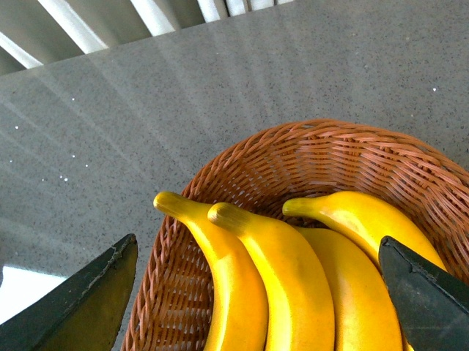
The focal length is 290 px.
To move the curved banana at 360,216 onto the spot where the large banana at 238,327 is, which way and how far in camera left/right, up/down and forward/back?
8.6 centimeters to the left, 7.1 centimeters down and 1.4 centimeters back.
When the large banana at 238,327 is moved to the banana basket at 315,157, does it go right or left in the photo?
Right.
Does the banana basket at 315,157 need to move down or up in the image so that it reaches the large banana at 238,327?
Down.
